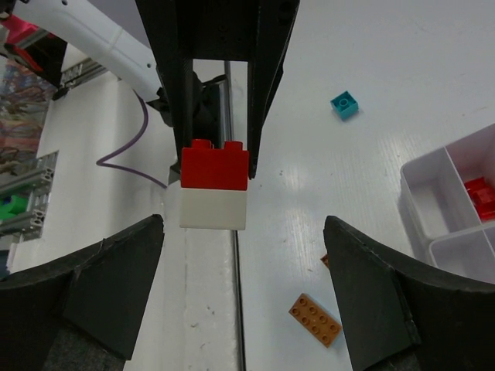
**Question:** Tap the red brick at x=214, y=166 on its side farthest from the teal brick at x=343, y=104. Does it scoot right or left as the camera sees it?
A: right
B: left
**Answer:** A

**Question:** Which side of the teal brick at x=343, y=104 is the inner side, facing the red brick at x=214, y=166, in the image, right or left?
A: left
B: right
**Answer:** A

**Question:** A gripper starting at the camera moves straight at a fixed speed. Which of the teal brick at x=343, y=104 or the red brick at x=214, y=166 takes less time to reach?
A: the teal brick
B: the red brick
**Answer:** B

